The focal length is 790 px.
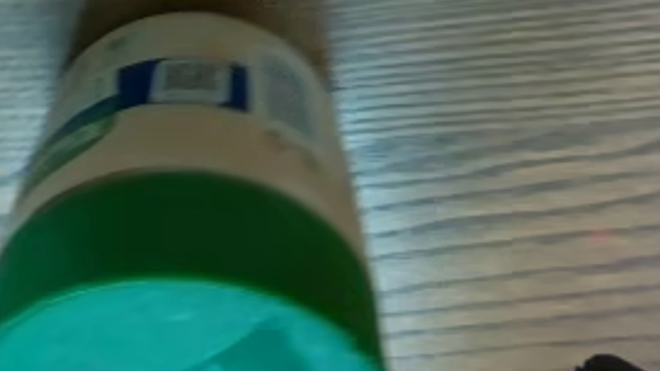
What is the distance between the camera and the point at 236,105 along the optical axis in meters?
0.14

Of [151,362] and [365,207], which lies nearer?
[151,362]

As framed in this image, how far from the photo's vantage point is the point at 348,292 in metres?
0.12

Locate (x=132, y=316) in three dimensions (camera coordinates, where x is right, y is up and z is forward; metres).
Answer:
(-0.026, -0.017, 0.103)

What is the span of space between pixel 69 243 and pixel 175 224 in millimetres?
15

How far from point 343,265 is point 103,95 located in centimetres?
5.4

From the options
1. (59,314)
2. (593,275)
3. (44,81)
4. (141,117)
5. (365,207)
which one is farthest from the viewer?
(593,275)

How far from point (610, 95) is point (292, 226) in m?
0.11

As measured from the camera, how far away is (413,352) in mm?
240

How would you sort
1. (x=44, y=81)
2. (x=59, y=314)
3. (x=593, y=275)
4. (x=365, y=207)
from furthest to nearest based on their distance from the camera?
(x=593, y=275) > (x=365, y=207) > (x=44, y=81) > (x=59, y=314)

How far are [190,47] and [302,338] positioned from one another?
0.213ft

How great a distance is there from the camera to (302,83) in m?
0.16

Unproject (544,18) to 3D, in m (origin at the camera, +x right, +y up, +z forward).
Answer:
(0.046, 0.037, 0.180)

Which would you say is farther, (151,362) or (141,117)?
(141,117)

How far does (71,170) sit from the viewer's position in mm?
121

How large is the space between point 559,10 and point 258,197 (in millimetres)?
96

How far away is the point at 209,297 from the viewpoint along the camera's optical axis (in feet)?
0.34

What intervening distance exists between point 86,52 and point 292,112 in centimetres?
5.2

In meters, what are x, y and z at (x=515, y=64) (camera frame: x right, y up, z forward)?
(0.041, 0.028, 0.186)

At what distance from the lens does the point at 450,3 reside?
175mm

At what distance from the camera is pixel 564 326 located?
24.0 cm

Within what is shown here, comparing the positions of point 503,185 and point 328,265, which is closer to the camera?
point 328,265

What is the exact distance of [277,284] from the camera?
0.349ft
